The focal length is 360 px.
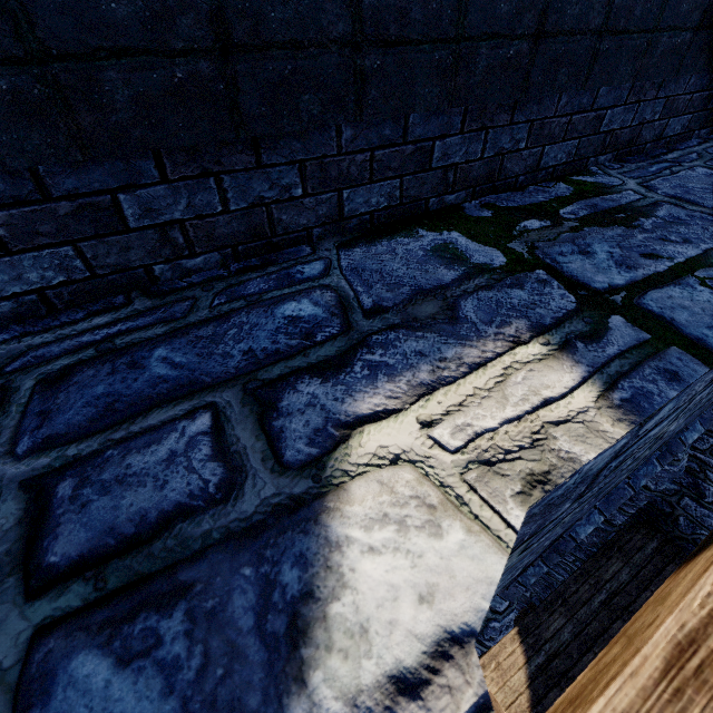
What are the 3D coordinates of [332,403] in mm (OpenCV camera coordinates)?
(-70, 139, 1046)

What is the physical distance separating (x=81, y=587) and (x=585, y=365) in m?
1.42

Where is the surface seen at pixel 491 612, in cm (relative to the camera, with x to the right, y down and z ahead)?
(123, 233, 325)

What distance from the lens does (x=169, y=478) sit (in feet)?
2.89

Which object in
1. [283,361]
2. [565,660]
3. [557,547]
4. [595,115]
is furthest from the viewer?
[565,660]

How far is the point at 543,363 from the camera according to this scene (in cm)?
116

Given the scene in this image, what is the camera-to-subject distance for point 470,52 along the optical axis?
164 cm

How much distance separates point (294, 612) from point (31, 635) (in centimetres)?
48

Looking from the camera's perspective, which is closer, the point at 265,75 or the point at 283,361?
the point at 283,361

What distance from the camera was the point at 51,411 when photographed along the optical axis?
40.8 inches

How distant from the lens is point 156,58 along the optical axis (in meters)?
1.12

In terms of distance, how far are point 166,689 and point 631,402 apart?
4.18ft

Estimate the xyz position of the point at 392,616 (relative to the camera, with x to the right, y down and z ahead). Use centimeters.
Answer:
(7, 49, 67)

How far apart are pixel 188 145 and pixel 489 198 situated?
1713 millimetres

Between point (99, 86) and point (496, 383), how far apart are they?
1.52 metres

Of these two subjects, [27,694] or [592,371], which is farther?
[592,371]

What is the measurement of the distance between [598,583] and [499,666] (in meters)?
2.20

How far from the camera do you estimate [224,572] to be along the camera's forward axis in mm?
729

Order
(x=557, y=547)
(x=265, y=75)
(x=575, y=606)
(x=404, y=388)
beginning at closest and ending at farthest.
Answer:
1. (x=404, y=388)
2. (x=265, y=75)
3. (x=557, y=547)
4. (x=575, y=606)

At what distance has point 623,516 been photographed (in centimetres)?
538

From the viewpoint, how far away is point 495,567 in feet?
2.39

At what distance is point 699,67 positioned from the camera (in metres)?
2.60

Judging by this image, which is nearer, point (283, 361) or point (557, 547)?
point (283, 361)
